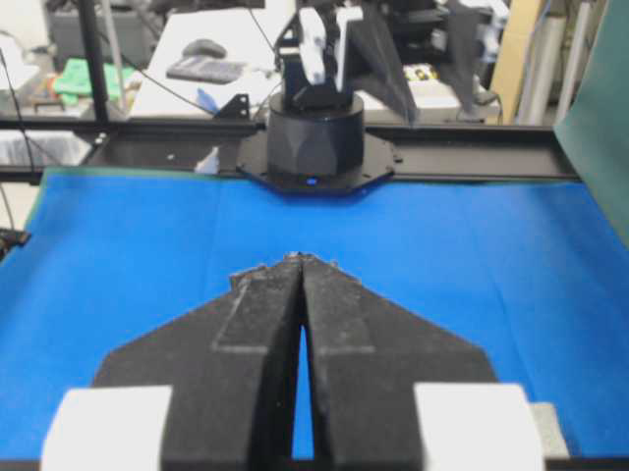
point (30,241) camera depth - 681 mm
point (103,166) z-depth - 837 mm
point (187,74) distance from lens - 1211 mm
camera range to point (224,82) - 1189 mm
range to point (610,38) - 781 mm
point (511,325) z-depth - 584 mm
